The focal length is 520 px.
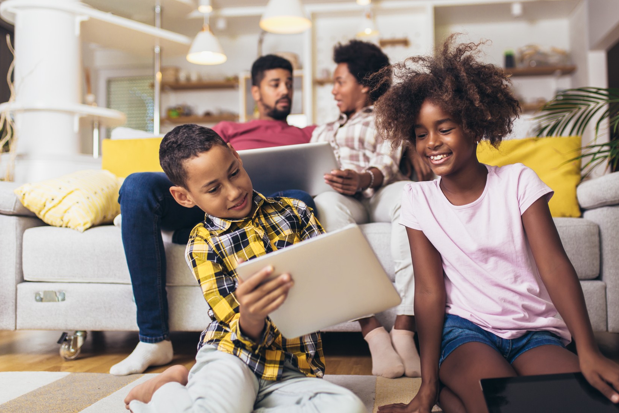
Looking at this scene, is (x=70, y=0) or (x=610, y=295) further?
(x=70, y=0)

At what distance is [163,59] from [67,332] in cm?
458

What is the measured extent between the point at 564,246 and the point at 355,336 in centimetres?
84

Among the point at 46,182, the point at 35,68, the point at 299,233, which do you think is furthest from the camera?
the point at 35,68

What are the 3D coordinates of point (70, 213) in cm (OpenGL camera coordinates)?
(-79, -2, -175)

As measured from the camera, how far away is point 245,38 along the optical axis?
5609 millimetres

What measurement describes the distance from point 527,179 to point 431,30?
4181 mm

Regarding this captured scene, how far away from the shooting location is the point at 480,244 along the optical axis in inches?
41.6

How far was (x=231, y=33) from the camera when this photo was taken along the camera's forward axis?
5559 mm

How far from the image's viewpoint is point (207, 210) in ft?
3.44

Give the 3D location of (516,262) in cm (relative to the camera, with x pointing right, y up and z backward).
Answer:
(42, -11, -105)

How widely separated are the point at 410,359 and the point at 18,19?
3.16 m

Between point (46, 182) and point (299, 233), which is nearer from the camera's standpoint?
point (299, 233)

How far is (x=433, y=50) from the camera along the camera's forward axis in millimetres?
1194

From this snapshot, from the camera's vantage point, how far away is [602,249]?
1.55 meters

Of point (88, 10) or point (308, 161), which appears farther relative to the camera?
point (88, 10)

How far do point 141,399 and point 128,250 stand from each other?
594 millimetres

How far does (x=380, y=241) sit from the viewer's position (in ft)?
5.36

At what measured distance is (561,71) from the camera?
16.2 ft

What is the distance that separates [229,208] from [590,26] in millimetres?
4697

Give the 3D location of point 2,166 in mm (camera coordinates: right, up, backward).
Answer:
(-1724, 226, -2945)

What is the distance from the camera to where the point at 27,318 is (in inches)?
68.0

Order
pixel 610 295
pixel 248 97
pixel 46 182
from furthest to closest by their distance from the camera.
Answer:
1. pixel 248 97
2. pixel 46 182
3. pixel 610 295
